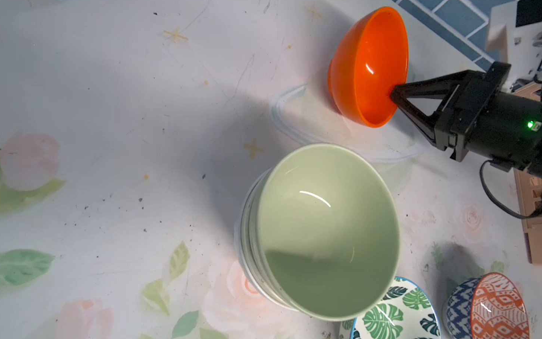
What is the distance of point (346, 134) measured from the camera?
1.107 feet

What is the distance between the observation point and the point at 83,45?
24.2cm

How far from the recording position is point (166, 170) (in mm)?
239

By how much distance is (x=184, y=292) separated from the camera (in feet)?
0.709

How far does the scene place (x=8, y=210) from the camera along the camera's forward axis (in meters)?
0.188

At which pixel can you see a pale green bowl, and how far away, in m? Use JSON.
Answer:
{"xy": [325, 232], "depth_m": 0.219}

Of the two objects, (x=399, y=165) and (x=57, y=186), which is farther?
(x=399, y=165)

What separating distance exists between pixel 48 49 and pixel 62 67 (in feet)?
0.056

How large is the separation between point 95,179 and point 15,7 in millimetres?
149

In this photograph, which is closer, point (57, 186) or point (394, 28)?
point (57, 186)

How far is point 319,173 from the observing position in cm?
20.8

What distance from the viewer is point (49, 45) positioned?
0.232m

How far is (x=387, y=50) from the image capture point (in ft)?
1.090

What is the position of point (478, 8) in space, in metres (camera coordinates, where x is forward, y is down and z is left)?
(0.460, -0.252, -0.354)

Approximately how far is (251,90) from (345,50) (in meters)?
0.112

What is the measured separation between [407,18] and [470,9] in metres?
0.107

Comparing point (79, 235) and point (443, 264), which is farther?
point (443, 264)

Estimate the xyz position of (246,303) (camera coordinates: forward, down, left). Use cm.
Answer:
(23.3, 12.4, 2.4)
